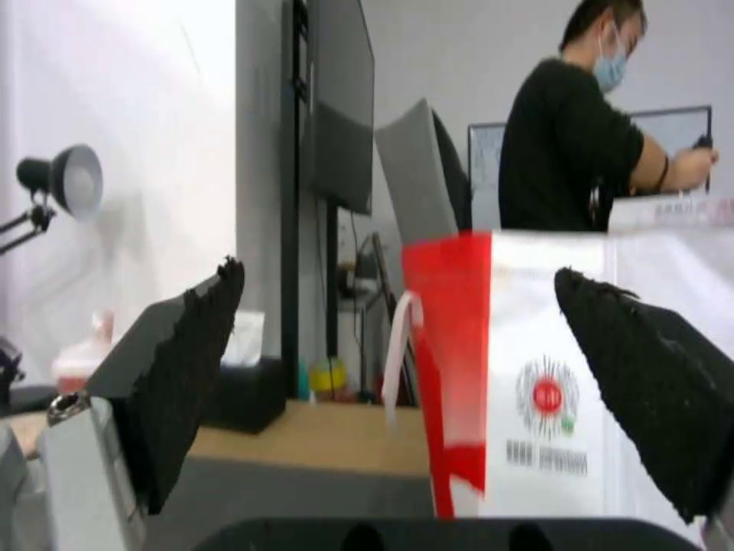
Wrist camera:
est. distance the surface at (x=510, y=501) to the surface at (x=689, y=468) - 0.239 m.
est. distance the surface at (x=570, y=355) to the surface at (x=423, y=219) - 1.742 m.
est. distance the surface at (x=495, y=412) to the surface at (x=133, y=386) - 0.279 m.
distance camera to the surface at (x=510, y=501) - 0.290 m.
